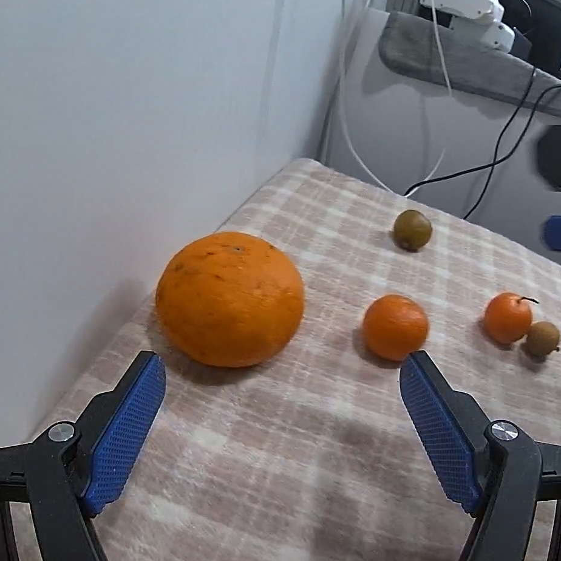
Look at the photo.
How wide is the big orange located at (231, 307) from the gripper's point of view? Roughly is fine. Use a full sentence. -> To grasp the big orange located at (231, 307), the gripper must open about 7cm.
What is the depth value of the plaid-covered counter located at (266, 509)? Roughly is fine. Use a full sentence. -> The z-distance from the camera to the plaid-covered counter located at (266, 509) is 12cm.
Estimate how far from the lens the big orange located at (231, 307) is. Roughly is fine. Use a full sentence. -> Along the camera's viewing axis, the big orange located at (231, 307) is 15cm out.
